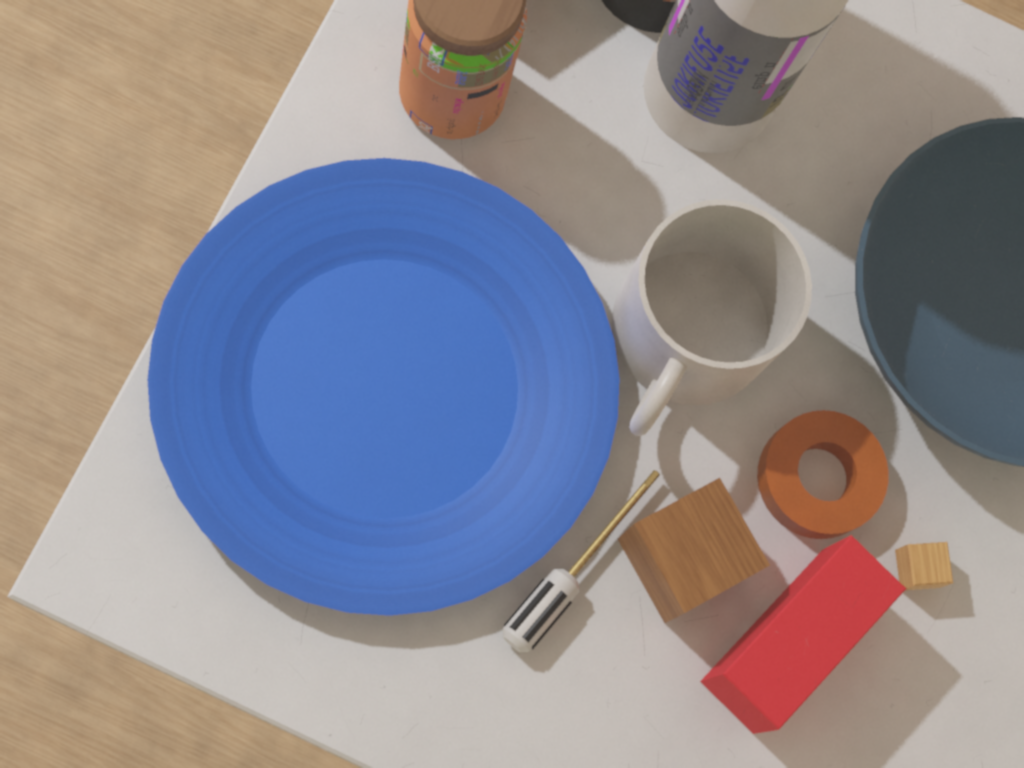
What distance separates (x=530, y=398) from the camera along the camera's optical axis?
0.91 metres

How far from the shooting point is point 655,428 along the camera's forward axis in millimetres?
916

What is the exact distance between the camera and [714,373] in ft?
2.81

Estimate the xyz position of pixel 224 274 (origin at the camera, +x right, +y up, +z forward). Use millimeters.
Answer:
(-151, 58, 895)

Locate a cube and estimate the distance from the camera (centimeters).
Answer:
(924, 565), 89.2 centimeters

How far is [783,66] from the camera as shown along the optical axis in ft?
2.79

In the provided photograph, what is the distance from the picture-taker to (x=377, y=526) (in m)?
0.88

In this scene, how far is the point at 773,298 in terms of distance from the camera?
91.6 centimetres

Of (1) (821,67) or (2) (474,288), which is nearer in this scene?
(2) (474,288)

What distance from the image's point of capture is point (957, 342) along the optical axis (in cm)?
94.3

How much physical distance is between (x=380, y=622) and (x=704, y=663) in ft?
0.56

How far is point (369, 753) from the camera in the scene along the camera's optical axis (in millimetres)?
860

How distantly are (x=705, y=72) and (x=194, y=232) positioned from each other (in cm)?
105.9

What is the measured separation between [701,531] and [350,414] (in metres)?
0.19

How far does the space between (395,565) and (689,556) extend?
0.15 meters

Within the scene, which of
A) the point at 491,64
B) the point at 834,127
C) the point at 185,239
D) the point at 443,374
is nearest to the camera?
the point at 491,64

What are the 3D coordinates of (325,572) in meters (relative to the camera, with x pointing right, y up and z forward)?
(-0.095, -0.096, 0.863)

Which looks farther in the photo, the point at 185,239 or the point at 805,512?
the point at 185,239

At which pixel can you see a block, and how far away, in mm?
[803, 636], 844 mm
